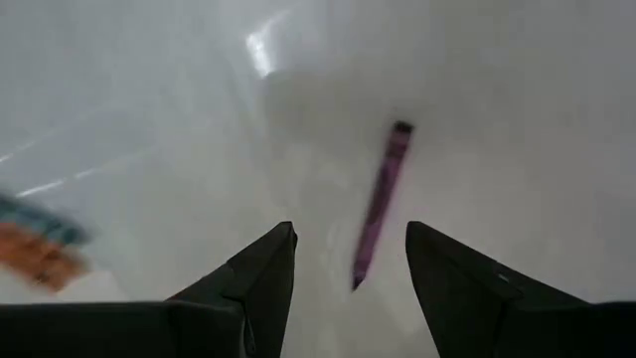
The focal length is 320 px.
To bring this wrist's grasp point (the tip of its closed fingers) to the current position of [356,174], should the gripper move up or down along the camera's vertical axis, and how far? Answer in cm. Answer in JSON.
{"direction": "up", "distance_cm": 2.2}

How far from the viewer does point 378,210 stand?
0.499 feet

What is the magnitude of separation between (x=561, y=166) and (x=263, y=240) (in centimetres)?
12.6

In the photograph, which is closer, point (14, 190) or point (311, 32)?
point (311, 32)

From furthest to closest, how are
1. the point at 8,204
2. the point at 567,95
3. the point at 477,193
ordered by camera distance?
the point at 8,204 > the point at 477,193 > the point at 567,95

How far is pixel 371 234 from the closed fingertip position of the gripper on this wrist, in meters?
0.051

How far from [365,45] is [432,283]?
9.0 cm

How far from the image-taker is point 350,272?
169 millimetres

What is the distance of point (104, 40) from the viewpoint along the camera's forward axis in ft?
0.451

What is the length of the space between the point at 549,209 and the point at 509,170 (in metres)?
0.027

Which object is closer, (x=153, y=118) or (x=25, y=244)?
(x=153, y=118)

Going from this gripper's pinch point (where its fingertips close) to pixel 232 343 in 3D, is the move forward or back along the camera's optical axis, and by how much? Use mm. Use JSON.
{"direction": "back", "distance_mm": 56}

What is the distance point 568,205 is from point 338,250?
106 millimetres

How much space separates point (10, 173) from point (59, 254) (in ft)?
0.167

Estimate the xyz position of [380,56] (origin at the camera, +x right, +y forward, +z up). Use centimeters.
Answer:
(2.3, 12.6, 4.9)

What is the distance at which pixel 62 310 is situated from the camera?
1.40 inches

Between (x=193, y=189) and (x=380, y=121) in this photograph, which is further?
(x=193, y=189)

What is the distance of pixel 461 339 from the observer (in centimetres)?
7.2

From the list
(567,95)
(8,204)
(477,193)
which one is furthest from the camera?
(8,204)

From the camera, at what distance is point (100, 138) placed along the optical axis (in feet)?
0.515

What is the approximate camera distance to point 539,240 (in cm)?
14.7

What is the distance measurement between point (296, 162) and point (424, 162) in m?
0.057

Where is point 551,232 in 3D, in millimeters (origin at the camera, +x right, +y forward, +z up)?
(105, 145, -23)

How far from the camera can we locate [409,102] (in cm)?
13.1

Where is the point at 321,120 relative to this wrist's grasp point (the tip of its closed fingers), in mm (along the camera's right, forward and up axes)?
(-10, 29, 45)

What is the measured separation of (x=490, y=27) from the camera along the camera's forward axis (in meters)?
0.117

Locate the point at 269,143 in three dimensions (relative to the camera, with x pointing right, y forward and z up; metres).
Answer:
(-0.023, 0.146, 0.017)
